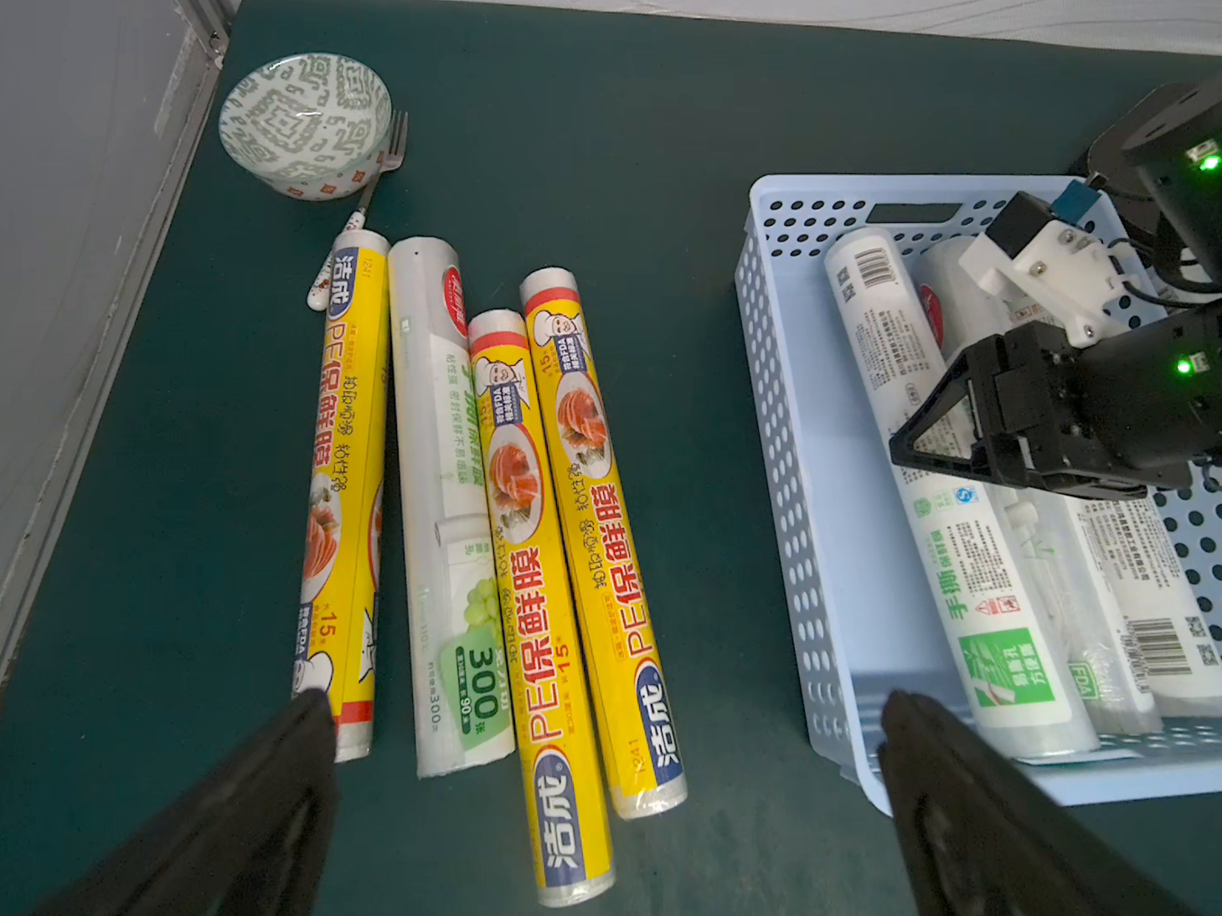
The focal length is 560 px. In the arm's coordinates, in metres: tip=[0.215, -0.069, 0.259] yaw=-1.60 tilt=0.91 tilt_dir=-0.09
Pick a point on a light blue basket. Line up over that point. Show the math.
Light blue basket: pixel (868, 637)
Spot straight below the gripper: (590, 699)
Offset right in the picture ≈ 0.167 m
Offset up in the picture ≈ 0.030 m
Picture right, in the arm's axes = (cos(yaw), sin(yaw)) = (cos(-1.60), sin(-1.60)) = (-0.029, -1.000)
Picture up, in the arm's axes = (-sin(yaw), cos(yaw)) = (1.000, -0.029)
Move = offset right × picture right + offset up × picture up = 0.167 × (-0.029, -1.000) + 0.030 × (1.000, -0.029) = (0.025, -0.168) m
New position = tip + move = (0.215, -0.069) + (0.025, -0.168) = (0.240, -0.237) m
Length of the move = √(0.025² + (-0.168)²) = 0.170 m
Lined up to begin with (within 0.02 m)? 0.170 ≥ 0.02, so no
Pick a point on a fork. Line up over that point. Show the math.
Fork: pixel (360, 215)
Spot straight below the gripper: (590, 699)
Offset right in the picture ≈ -0.179 m
Offset up in the picture ≈ 0.313 m
Picture right, in the arm's axes = (cos(yaw), sin(yaw)) = (cos(-1.60), sin(-1.60)) = (-0.029, -1.000)
Picture up, in the arm's axes = (-sin(yaw), cos(yaw)) = (1.000, -0.029)
Move = offset right × picture right + offset up × picture up = -0.179 × (-0.029, -1.000) + 0.313 × (1.000, -0.029) = (0.318, 0.170) m
New position = tip + move = (0.215, -0.069) + (0.318, 0.170) = (0.533, 0.101) m
Length of the move = √(0.318² + 0.170²) = 0.361 m
Lined up to begin with (within 0.02 m)? 0.361 ≥ 0.02, so no
